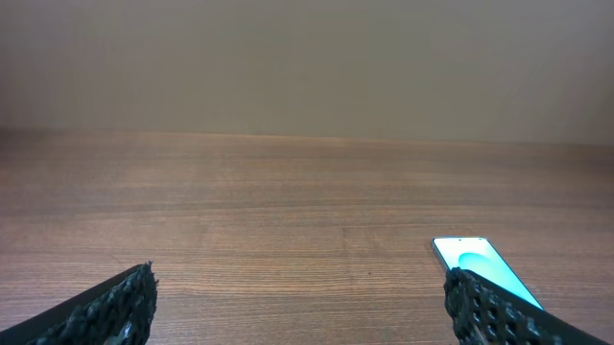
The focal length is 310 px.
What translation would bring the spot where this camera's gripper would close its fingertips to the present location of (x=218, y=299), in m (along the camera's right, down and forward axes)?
(-0.083, 0.085, 0.195)

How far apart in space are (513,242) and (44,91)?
796mm

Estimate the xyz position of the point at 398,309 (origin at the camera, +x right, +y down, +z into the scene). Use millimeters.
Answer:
(86, 128, 292)

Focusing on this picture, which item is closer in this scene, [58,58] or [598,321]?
[598,321]

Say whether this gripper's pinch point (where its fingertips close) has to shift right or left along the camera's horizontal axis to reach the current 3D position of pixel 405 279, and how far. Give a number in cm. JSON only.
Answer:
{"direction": "right", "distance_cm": 10.3}

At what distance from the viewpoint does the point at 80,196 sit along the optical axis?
416 millimetres

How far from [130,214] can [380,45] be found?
1.578ft

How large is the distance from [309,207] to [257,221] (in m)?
0.075

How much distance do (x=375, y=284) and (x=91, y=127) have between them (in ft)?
1.983

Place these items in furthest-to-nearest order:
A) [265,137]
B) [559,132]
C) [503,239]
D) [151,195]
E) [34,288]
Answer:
[559,132], [265,137], [151,195], [503,239], [34,288]

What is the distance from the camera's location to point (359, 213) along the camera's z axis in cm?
42.1

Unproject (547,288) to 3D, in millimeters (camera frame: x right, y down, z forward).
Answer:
(252, 122, 323)

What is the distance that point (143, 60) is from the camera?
1.793 ft

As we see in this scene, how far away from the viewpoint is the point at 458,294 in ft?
0.306

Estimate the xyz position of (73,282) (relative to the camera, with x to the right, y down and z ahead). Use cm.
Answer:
(-22.6, 10.5, 29.7)

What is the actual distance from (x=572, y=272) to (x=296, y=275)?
1.015 ft

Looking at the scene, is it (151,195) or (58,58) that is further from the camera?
(58,58)

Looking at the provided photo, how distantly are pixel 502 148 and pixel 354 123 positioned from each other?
1.027ft

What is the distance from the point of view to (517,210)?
17.62 inches

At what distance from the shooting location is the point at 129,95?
1.891ft

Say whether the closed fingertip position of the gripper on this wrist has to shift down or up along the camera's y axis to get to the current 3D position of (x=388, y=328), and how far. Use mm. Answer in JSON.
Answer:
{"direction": "down", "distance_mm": 104}

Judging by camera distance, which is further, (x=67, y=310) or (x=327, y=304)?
(x=327, y=304)

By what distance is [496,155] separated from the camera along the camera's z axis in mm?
605

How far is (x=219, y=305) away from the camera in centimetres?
28.5

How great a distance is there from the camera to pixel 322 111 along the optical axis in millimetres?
613

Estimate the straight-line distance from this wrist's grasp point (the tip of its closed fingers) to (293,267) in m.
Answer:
0.244

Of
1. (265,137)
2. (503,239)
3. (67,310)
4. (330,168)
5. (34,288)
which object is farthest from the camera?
(265,137)
